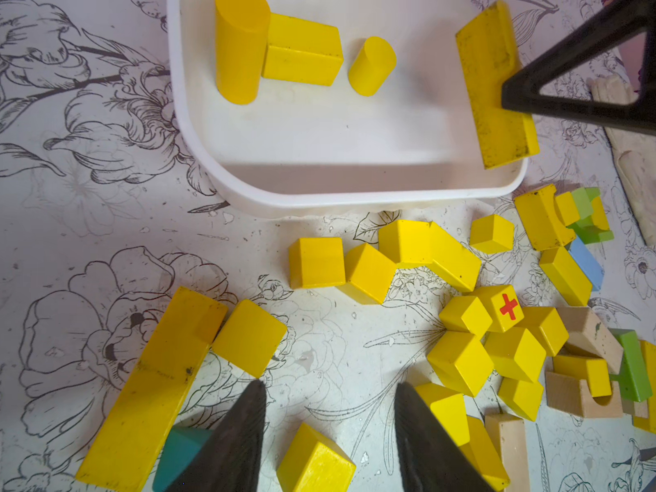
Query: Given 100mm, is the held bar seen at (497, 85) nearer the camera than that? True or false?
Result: False.
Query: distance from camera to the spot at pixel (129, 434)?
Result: 13.8cm.
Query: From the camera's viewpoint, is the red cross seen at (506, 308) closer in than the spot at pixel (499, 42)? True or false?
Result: False.
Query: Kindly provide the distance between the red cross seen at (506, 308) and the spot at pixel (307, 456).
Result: 18.3cm.
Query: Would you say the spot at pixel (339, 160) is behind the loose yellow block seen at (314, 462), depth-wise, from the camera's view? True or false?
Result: True.
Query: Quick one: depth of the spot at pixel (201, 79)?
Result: 19.0cm.
